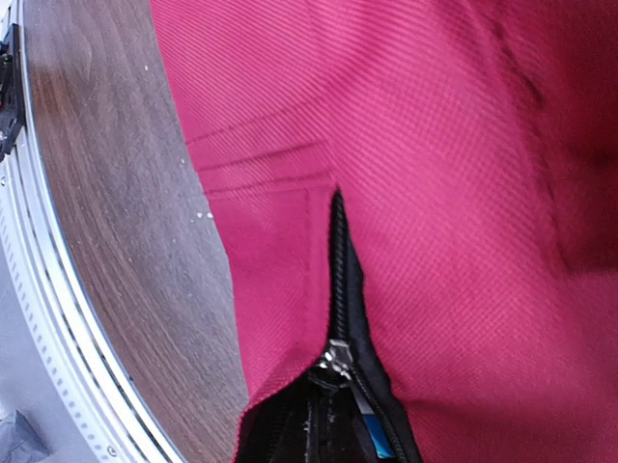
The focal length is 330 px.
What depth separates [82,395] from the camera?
0.20 metres

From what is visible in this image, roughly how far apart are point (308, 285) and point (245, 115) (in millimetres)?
50

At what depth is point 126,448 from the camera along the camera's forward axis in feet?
0.61

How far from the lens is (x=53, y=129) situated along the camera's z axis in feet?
0.64

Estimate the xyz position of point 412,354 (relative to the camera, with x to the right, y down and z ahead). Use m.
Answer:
(0.025, 0.031, 0.075)

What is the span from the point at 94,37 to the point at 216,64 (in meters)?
0.19

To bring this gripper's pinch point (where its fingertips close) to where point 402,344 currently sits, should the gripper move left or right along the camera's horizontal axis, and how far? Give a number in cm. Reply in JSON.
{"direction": "right", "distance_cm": 2.0}

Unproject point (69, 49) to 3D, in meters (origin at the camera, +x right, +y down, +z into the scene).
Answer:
(-0.204, -0.150, 0.190)

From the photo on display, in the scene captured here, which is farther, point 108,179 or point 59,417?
point 59,417

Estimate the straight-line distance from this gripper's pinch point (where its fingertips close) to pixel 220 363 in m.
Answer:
0.08

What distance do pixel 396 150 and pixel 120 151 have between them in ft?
0.55

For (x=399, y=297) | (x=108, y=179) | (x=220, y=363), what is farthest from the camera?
(x=108, y=179)

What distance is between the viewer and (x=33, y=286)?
21.3 cm

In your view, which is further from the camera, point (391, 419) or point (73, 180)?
point (73, 180)

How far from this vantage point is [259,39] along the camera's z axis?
0.08 m

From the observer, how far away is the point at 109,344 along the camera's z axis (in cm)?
18.0

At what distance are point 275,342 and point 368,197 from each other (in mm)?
48

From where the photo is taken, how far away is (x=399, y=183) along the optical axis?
0.07 metres

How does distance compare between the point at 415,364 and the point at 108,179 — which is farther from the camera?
the point at 108,179

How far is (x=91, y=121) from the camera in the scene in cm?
17.6

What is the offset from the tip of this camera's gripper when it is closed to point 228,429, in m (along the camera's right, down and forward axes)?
(-0.048, 0.055, 0.060)

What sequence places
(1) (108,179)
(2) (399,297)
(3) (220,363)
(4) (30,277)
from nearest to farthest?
(2) (399,297) → (3) (220,363) → (1) (108,179) → (4) (30,277)

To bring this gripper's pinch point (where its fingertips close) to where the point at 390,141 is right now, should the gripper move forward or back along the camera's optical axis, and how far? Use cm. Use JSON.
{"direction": "back", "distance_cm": 2.6}

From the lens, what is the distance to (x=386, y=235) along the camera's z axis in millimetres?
71

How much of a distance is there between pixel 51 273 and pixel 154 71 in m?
0.18

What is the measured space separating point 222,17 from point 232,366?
5.76 inches

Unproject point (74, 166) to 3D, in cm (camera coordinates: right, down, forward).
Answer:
(-16.7, -4.4, 18.4)
